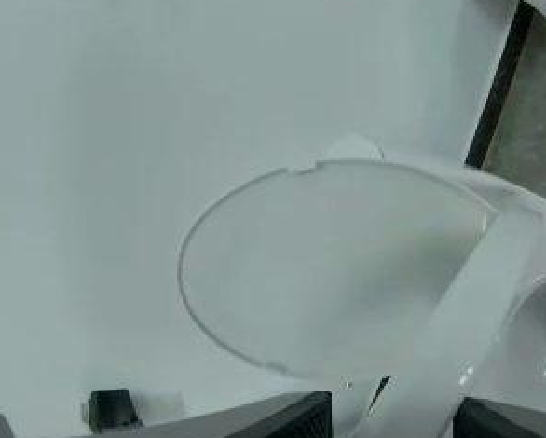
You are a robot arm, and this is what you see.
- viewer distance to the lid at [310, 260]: 0.34 m.
